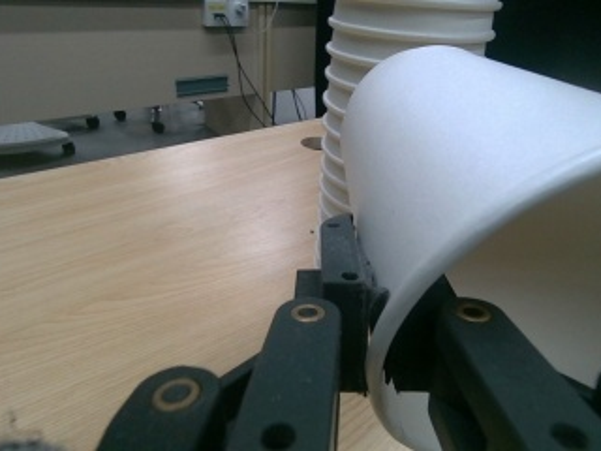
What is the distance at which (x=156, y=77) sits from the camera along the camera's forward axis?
1.47m

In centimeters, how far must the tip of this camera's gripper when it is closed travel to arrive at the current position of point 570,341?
8.6

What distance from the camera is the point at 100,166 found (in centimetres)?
46.2

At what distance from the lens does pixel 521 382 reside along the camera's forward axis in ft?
0.18

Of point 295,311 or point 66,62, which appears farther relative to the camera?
point 66,62

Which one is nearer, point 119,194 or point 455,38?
point 455,38

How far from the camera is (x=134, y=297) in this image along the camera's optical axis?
0.954ft

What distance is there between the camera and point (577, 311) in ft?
0.44

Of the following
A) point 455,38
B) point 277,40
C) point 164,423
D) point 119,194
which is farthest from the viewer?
point 277,40

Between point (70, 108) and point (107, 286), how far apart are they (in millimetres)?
1297

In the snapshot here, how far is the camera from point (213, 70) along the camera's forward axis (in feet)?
5.10

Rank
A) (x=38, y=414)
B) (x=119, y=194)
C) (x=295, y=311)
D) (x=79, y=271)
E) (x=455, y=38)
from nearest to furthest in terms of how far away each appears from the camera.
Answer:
(x=295, y=311) < (x=455, y=38) < (x=38, y=414) < (x=79, y=271) < (x=119, y=194)

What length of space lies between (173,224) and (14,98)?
122.9cm

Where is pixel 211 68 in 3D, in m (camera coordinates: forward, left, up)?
(1.550, 0.333, 0.590)

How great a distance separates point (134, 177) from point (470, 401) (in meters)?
0.44

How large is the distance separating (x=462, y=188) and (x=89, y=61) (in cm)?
152.7

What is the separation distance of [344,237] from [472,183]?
0.04 m

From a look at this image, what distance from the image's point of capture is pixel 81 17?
1258 millimetres

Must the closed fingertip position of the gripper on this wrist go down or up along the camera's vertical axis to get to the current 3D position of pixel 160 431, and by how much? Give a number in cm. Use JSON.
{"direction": "down", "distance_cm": 1.9}

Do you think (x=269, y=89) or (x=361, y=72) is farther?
(x=269, y=89)

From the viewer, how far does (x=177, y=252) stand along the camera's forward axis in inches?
13.26

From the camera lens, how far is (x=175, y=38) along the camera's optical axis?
143.0 centimetres

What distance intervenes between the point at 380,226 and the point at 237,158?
0.43 meters

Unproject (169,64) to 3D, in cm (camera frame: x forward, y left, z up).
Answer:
(146.3, 45.9, 56.9)

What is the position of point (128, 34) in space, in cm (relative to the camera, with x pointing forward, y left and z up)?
(134.6, 55.5, 61.9)

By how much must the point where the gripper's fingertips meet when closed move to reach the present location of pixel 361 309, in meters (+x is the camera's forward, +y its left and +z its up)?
(-0.035, 0.004, -0.009)

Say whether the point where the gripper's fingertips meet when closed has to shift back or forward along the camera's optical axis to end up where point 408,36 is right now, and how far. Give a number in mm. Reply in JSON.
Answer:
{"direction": "forward", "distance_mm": 70}
